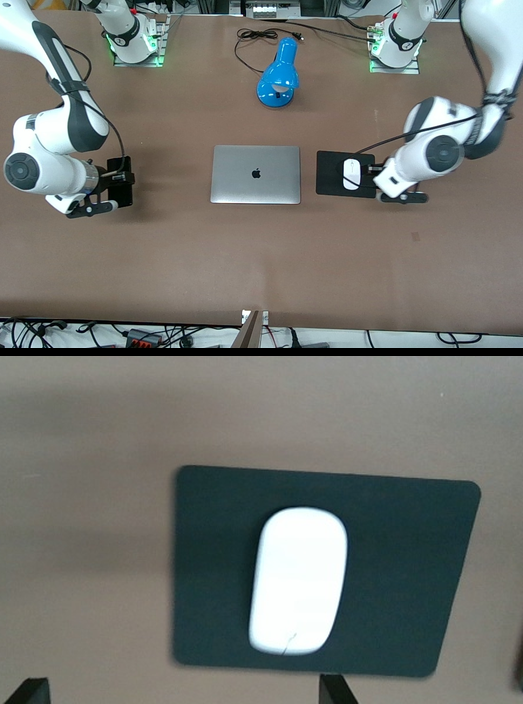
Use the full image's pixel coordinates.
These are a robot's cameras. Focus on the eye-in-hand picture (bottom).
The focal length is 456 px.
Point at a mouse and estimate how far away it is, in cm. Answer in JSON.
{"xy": [298, 581], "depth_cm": 31.1}
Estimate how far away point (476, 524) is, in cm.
30.9
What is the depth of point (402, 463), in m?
0.295
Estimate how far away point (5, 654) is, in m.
0.352
